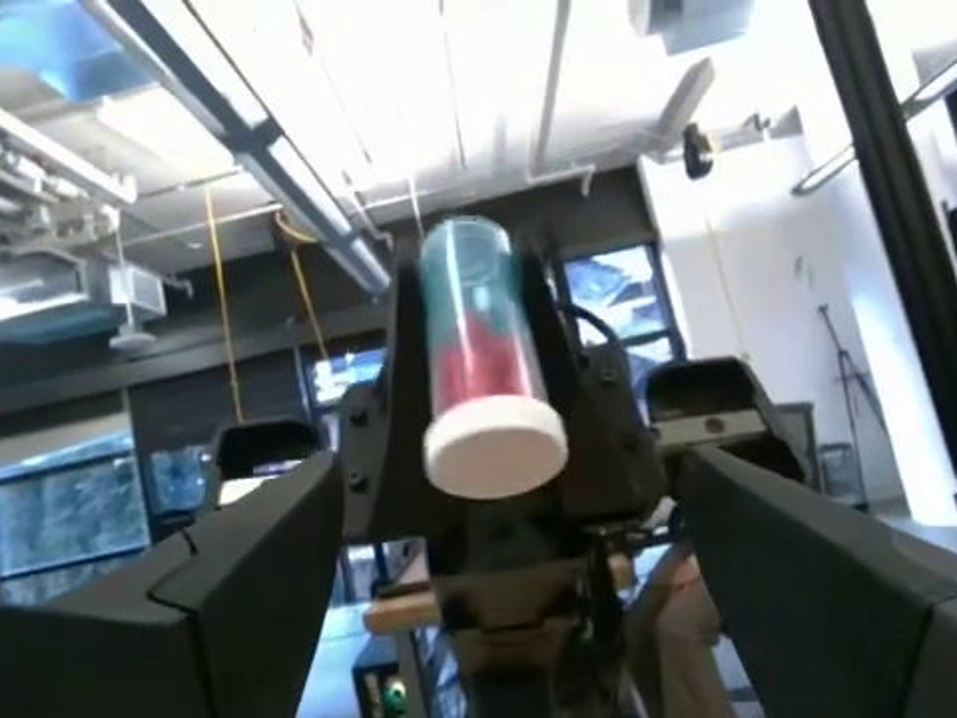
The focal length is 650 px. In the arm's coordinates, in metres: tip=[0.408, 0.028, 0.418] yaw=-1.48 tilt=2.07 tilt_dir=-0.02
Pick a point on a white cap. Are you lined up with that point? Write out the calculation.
White cap: at (495, 443)
Where the gripper would land, going straight down: (510, 478)
Offset right in the image ~ -0.001 m
Offset up in the image ~ 0.008 m
Image right, in the arm's axes = (cos(yaw), sin(yaw)) = (cos(-1.48), sin(-1.48)) = (0.091, -0.996)
Image up, in the arm's axes = (-sin(yaw), cos(yaw)) = (0.996, 0.091)
Move = offset right * image right + offset up * image up = -0.001 * (0.091, -0.996) + 0.008 * (0.996, 0.091) = (0.008, 0.002) m
New position = tip + move = (0.408, 0.028) + (0.008, 0.002) = (0.416, 0.030) m
Length of the move = sqrt(0.008**2 + 0.002**2) = 0.008 m
Lined up (within 0.02 m)? 0.008 < 0.02, so yes
